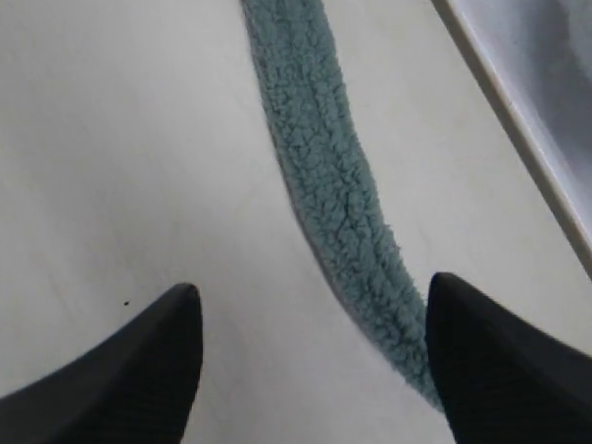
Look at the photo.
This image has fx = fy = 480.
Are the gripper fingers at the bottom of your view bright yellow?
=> No, they are black.
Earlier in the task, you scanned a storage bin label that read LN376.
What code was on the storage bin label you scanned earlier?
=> It was LN376.
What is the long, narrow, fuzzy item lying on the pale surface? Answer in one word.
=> Scarf
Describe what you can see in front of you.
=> A long, fuzzy grey-green strip, like a small plush scarf, lies across a pale surface. Two dark, blurry gripper fingers show at the bottom corners, and part of a light-coloured tray or box with a raised edge is at the upper right. There is also a tiny dark speck on the surface at the left.
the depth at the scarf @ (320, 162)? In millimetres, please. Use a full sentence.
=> In this image, the depth of the scarf @ (320, 162) is roughly 200 millimeters.
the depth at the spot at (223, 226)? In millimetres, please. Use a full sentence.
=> In camera coordinates, the spot at (223, 226) has a depth of 198 millimeters.
